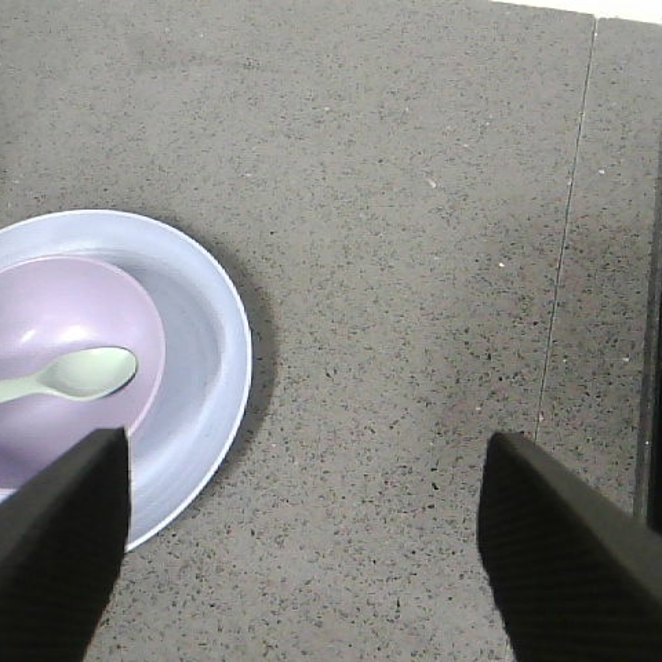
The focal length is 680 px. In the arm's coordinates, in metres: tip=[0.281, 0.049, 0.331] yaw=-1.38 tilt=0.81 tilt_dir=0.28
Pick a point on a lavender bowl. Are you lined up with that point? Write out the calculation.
Lavender bowl: pixel (43, 309)
Where the gripper would land if it went straight down: (347, 577)
Offset right in the image ≈ -0.179 m
Offset up in the image ≈ 0.149 m
Image right, in the arm's axes = (cos(yaw), sin(yaw)) = (cos(-1.38), sin(-1.38)) = (0.190, -0.982)
Image up, in the arm's axes = (-sin(yaw), cos(yaw)) = (0.982, 0.190)
Move = offset right × image right + offset up × image up = -0.179 × (0.190, -0.982) + 0.149 × (0.982, 0.190) = (0.112, 0.204) m
Goal = tip + move = (0.281, 0.049) + (0.112, 0.204) = (0.393, 0.253) m
Distance to move = √(0.112² + 0.204²) = 0.233 m
Lined up (within 0.02 m)? 0.233 ≥ 0.02, so no
